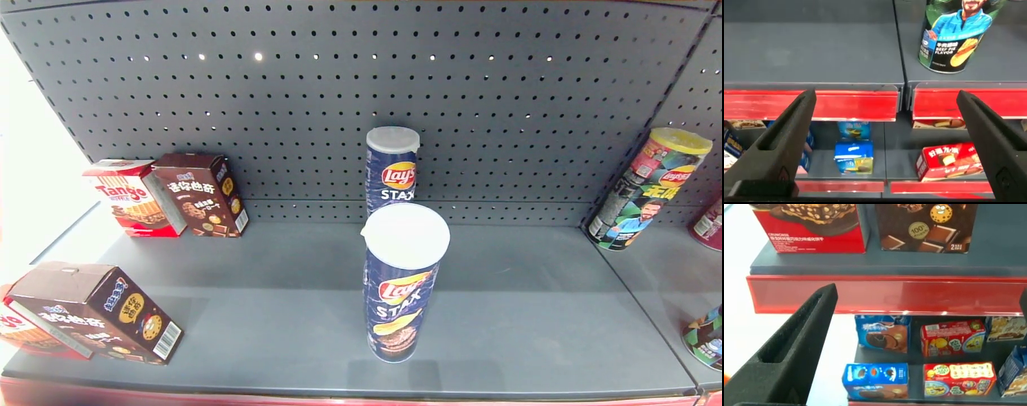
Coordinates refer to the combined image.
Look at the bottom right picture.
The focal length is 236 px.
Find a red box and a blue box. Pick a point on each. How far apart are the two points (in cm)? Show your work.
Red box: at (953, 337), depth ≈ 53.0 cm
Blue box: at (875, 380), depth ≈ 47.0 cm
Gap across the image ≈ 18.4 cm
Depth gap = 53.0 - 47.0 = 6.0 cm
Total distance = sqrt(gap across the image^2 + depth gap^2) = sqrt(18.4^2 + 6.0^2) = 19.4 cm
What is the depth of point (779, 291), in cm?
23.3
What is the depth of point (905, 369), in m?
0.480
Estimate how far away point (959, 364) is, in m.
0.489
